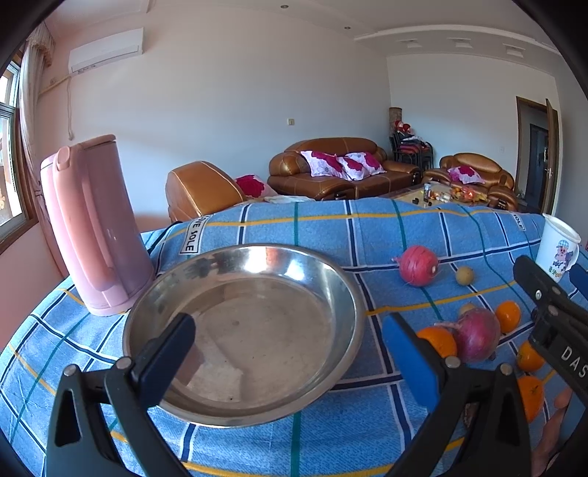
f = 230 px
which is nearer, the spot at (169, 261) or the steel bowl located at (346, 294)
the steel bowl located at (346, 294)

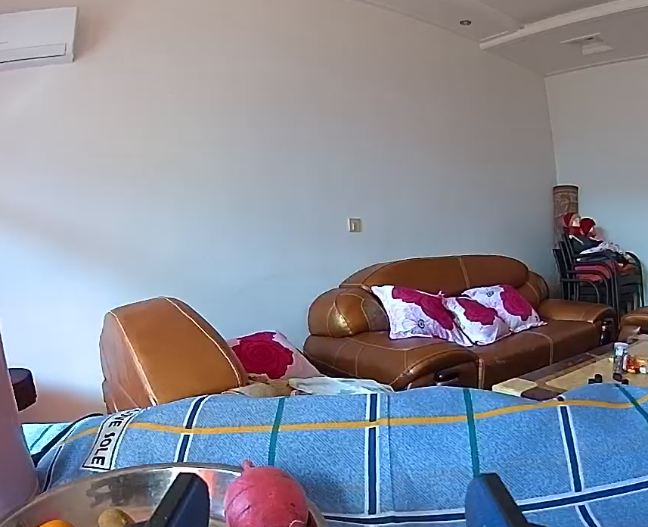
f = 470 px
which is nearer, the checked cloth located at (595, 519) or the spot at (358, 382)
the checked cloth located at (595, 519)

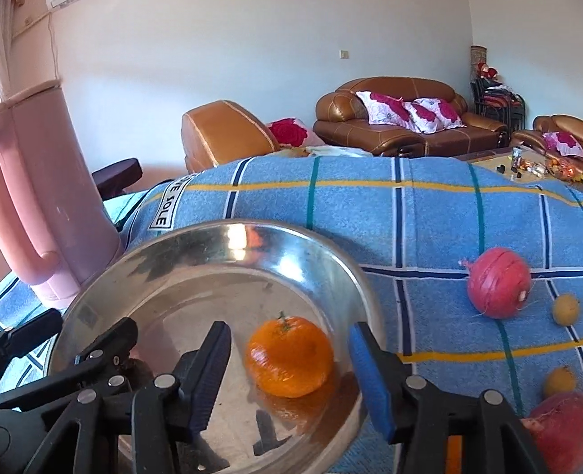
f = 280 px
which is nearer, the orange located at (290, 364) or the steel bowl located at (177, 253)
the orange

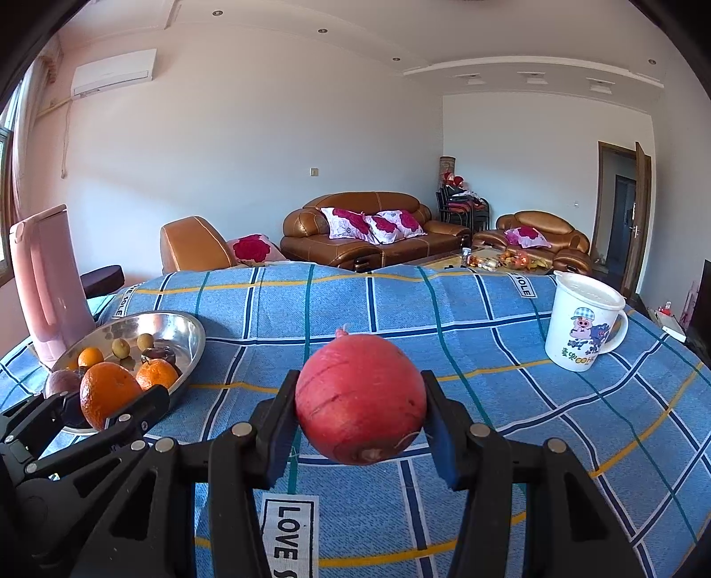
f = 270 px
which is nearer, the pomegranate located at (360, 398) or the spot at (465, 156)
the pomegranate located at (360, 398)

